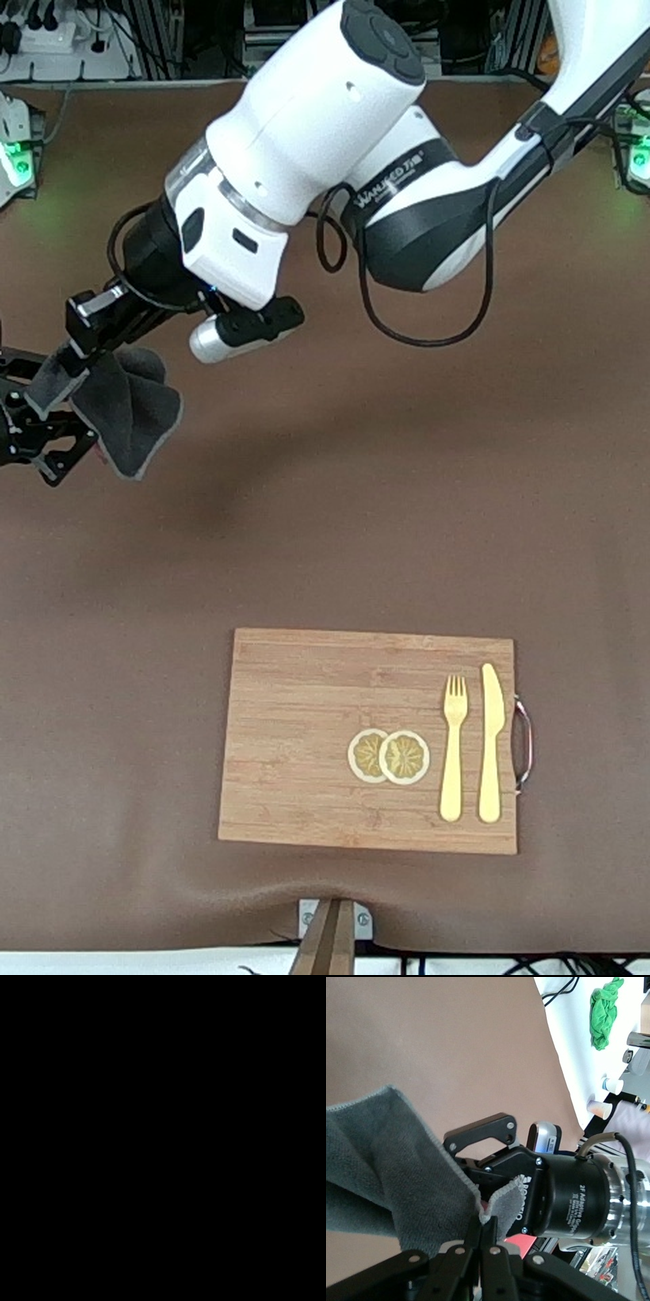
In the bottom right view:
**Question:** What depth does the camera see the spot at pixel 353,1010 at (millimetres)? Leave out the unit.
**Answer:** 406

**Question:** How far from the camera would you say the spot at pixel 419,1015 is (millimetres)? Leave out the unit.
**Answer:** 479

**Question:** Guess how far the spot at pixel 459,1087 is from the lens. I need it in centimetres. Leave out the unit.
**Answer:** 60.0

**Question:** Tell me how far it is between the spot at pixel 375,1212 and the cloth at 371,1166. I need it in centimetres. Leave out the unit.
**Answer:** 3.4

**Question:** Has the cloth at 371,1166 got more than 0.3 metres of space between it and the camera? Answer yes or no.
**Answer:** No

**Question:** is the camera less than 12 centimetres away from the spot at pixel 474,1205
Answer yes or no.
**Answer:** No

